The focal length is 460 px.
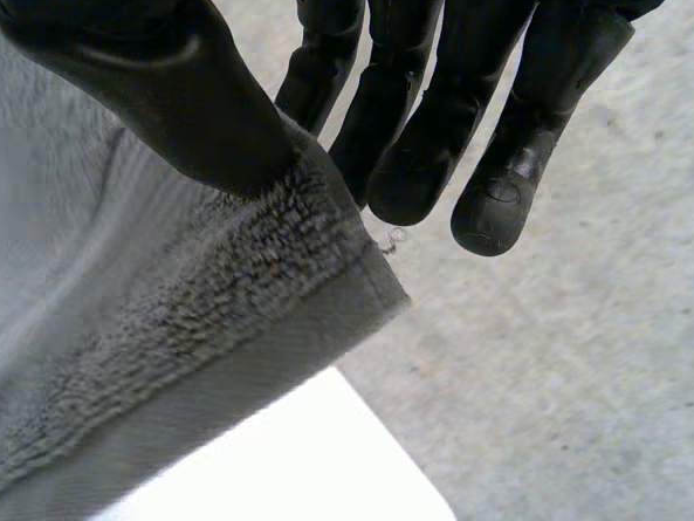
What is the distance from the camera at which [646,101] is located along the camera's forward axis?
0.63 metres

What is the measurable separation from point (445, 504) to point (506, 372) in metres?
0.24

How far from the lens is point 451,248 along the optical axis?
0.73m

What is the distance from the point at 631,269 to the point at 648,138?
0.18m

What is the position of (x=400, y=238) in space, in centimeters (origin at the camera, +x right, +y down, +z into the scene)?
(8.7, -3.6, 74.6)

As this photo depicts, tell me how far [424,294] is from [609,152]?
33.6 centimetres

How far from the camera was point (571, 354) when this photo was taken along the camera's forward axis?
691 mm

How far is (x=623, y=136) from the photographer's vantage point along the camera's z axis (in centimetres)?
64.6

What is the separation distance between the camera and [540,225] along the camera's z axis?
687mm

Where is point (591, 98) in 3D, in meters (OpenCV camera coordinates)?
(0.348, -0.230, 0.652)

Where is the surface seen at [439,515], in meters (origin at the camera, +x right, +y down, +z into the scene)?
(0.144, 0.397, 0.720)

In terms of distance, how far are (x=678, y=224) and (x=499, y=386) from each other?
1.126ft

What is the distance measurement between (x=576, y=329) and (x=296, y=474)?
1.483ft

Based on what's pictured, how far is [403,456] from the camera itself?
2.492 feet

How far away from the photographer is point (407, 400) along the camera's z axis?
76.9 centimetres

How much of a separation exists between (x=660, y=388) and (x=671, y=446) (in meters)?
0.09

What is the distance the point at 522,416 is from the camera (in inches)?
28.31

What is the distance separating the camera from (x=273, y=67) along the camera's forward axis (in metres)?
0.78
